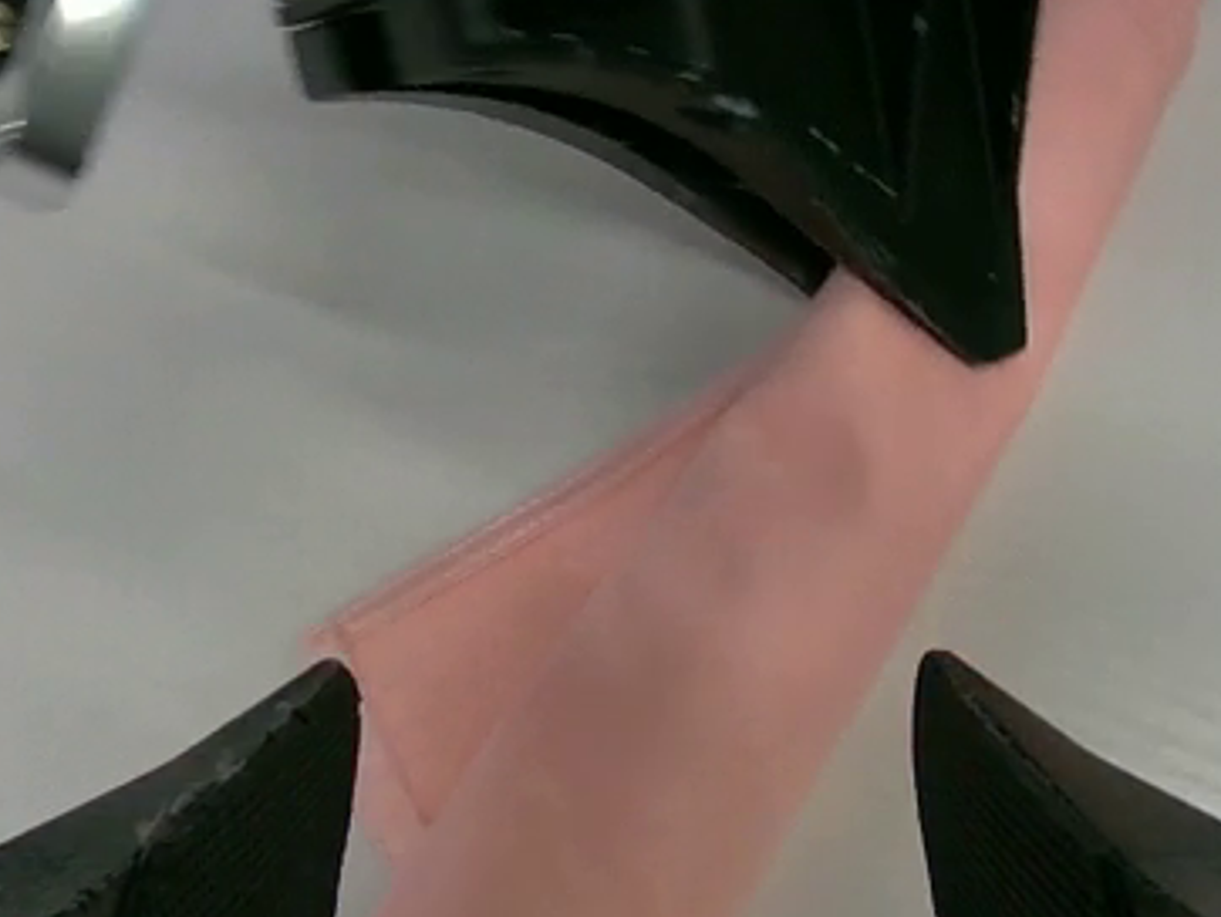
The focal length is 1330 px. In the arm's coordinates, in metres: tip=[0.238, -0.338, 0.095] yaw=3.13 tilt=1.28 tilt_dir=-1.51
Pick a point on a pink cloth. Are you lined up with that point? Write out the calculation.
Pink cloth: at (615, 686)
Where the gripper would land if lowered straight down: (752, 811)
Gap right in the picture: about -0.019 m
Gap up in the picture: about 0.019 m
Picture right, in the arm's axes = (cos(yaw), sin(yaw)) = (cos(3.13), sin(3.13)) = (-1.000, 0.012)
Picture up, in the arm's axes = (-sin(yaw), cos(yaw)) = (-0.012, -1.000)
Move = gap right * picture right + gap up * picture up = -0.019 * (-1.000, 0.012) + 0.019 * (-0.012, -1.000) = (0.019, -0.019) m
Goal = tip + move = (0.238, -0.338) + (0.019, -0.019) = (0.257, -0.357) m
Distance to move = sqrt(0.019^2 + (-0.019)^2) = 0.027 m
Lined up (within 0.02 m)? 0.027 >= 0.02, so no
